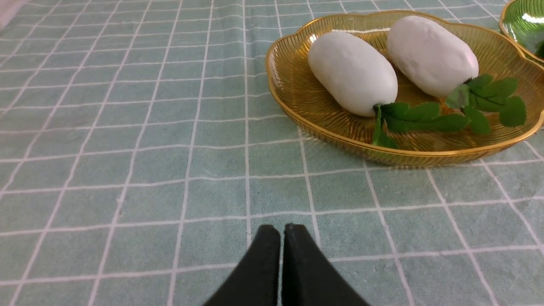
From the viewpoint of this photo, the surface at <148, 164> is 31.8 centimetres away.
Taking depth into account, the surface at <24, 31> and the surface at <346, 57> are 44.9 centimetres apart.
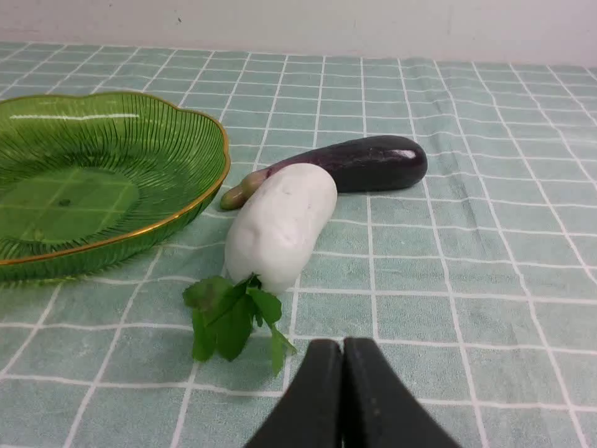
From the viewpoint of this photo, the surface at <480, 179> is 47.2 centimetres away.
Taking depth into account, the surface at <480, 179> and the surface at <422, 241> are 11.1 centimetres apart.
